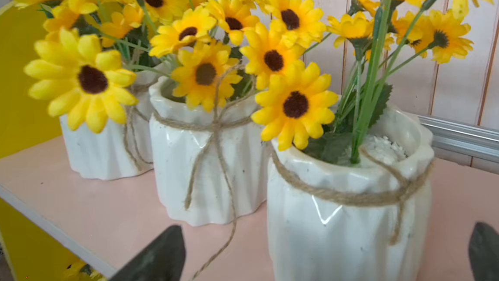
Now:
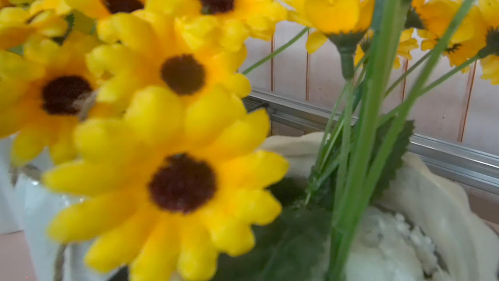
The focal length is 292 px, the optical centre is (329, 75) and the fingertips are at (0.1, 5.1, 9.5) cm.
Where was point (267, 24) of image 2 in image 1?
[319, 34]
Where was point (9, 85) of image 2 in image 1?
[187, 69]
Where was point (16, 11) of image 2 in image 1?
[167, 27]
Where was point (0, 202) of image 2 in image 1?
[112, 158]
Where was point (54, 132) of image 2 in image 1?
[203, 93]
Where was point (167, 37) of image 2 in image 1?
[266, 41]
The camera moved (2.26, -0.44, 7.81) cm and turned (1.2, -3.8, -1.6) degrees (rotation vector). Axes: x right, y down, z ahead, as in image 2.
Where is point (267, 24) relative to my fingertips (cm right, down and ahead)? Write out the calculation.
In image 1: (319, 34)
Lens distortion: small
Corrected for the turn = (319, 34) rotated by (-1.2, 3.8, 1.6) degrees = (339, 40)
Parallax in x = 339 - 267 = 72 px
Pixels from centre = 339 - 329 = 10 px
Depth = (focal length × move right - pixels from centre × move ahead) / parallax = (292 × 2.26 - 10 × 7.81) / 72 = (659.92 - 78.1) / 72 = 581.82 / 72 = 8.1 cm
Right of the camera = (x - centre x) × depth / focal length = (267 - 329) × 8.1 / 292 = -1.7 cm
Down from the camera = (y - centre y) × depth / focal length = (24 - 75) × 8.1 / 292 = -1.4 cm
From the fingertips = (right, down, depth) - fingertips = (-1.7, -1.4, 8.1) - (0.1, 5.1, 9.5) = (-1.8, -6.5, -1.4) cm
Between the fingers? no
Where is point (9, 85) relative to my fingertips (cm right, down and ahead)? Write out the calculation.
In image 1: (187, 69)
Lens distortion: small
Corrected for the turn = (187, 69) rotated by (-1.2, 3.8, 1.6) degrees = (210, 72)
Parallax in x = 210 - 9 = 201 px
Pixels from centre = 210 - 329 = -119 px
Depth = (focal length × move right - pixels from centre × move ahead) / parallax = (292 × 2.26 - (-119) × 7.81) / 201 = (659.92 - (-929.39)) / 201 = 1589.31 / 201 = 7.9 cm
Right of the camera = (x - centre x) × depth / focal length = (9 - 329) × 7.9 / 292 = -8.7 cm
Down from the camera = (y - centre y) × depth / focal length = (85 - 75) × 7.9 / 292 = 0.3 cm
From the fingertips = (right, down, depth) - fingertips = (-8.7, 0.3, 7.9) - (0.1, 5.1, 9.5) = (-8.8, -4.8, -1.6) cm
Between the fingers? no
